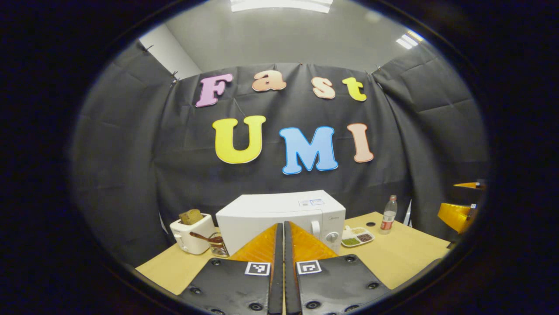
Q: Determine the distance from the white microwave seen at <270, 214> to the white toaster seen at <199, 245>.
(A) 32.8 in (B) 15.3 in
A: (B)
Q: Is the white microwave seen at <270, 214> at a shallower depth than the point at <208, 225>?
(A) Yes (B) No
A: (A)
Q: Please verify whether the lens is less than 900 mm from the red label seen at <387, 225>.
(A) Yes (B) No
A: (A)
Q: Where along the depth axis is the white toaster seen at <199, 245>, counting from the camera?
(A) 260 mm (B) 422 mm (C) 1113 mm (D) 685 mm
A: (B)
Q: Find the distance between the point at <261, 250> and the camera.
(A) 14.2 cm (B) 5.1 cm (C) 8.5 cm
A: (C)
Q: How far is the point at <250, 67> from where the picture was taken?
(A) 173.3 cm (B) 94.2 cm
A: (B)
